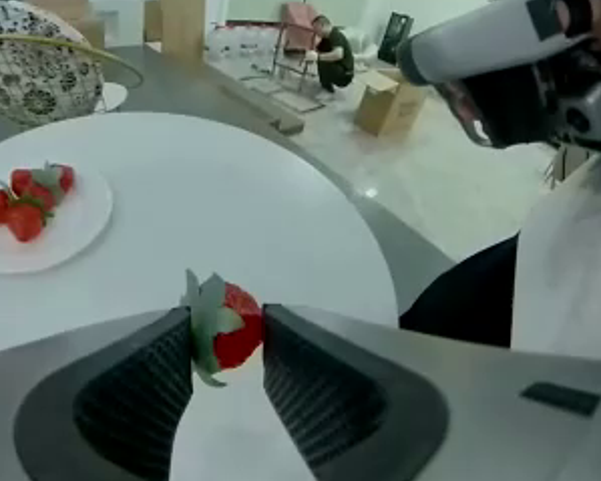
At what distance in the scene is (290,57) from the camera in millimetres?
4003

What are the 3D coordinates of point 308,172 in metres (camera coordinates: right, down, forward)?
(0.013, -0.091, 0.407)

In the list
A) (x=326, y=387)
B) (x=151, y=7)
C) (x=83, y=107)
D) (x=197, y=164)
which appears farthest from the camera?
(x=151, y=7)

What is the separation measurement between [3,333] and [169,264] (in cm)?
14.3

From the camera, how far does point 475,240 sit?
2189 millimetres

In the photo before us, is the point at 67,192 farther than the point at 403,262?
No

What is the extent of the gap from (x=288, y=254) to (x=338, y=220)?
0.285ft

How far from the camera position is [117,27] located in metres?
2.21

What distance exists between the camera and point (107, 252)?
230 millimetres

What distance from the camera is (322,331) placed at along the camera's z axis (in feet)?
0.33

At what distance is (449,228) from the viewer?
218.7cm

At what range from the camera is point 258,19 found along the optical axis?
358.8 centimetres

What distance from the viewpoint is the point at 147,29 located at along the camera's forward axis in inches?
97.14

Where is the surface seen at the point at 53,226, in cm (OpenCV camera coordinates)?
(-21.8, -0.2, 21.7)

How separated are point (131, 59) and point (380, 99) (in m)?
2.46

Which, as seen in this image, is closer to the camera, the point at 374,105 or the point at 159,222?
the point at 159,222

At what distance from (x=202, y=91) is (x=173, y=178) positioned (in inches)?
89.89

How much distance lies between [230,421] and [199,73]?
2.97 metres

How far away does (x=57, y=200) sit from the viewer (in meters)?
0.23

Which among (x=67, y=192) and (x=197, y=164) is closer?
(x=67, y=192)

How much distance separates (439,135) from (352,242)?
3.63 metres

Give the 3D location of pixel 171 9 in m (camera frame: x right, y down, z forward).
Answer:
(-1.295, -2.475, 2.430)

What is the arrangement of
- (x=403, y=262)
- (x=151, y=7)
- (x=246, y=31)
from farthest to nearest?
(x=246, y=31)
(x=151, y=7)
(x=403, y=262)
